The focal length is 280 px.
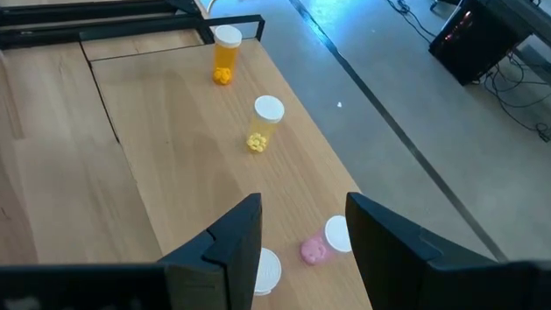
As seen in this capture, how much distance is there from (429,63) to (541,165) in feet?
3.66

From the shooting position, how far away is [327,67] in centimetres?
194.4

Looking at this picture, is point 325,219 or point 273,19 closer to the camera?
point 325,219

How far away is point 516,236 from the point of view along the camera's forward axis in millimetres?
1597

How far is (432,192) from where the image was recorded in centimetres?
160.8

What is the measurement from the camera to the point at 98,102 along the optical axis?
1.441 ft

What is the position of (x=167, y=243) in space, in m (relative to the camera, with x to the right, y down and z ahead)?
(-0.085, 0.071, 0.226)

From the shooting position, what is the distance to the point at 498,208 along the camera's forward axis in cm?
167.1

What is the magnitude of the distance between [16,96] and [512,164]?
8.340 feet

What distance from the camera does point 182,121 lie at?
0.29 m

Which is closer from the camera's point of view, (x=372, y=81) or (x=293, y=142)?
(x=293, y=142)

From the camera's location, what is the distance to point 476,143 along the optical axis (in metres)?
1.94

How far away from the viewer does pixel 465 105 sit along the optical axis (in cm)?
213.9

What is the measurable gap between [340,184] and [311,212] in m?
0.05

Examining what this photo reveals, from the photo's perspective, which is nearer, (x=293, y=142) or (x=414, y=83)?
(x=293, y=142)

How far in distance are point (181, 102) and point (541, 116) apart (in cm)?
308.3

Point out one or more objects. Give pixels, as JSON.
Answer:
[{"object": "pink bottle", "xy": [321, 245]}]

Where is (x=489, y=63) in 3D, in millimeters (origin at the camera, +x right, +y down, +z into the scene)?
(1614, -692, 2083)
